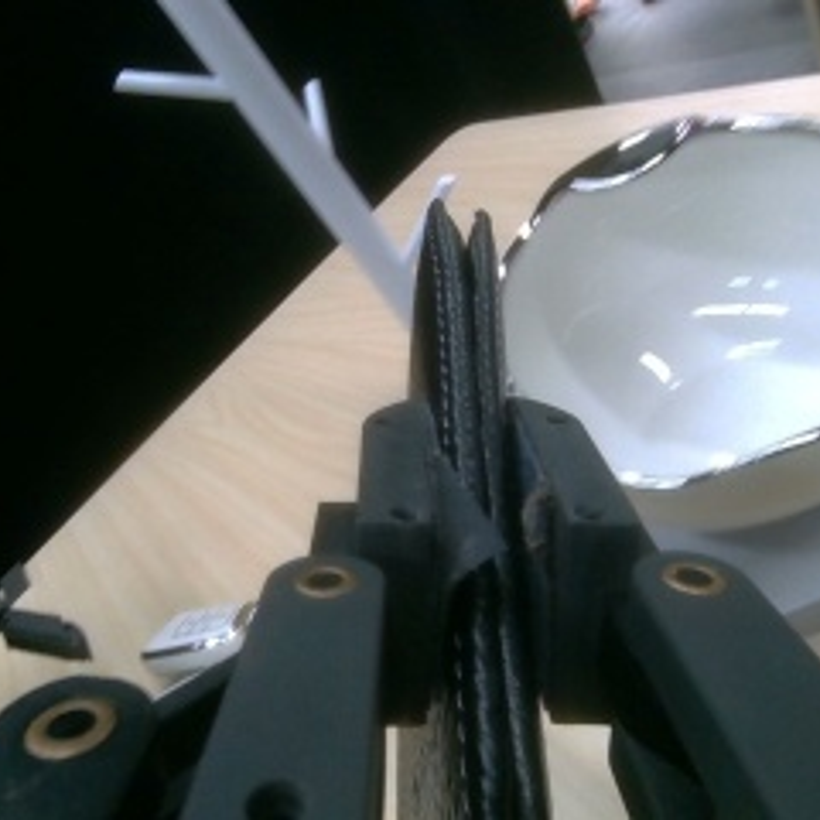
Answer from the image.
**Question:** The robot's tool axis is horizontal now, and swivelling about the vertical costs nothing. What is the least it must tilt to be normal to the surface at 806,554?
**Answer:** 87 degrees

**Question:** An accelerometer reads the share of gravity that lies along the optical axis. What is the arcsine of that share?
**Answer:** 34 degrees

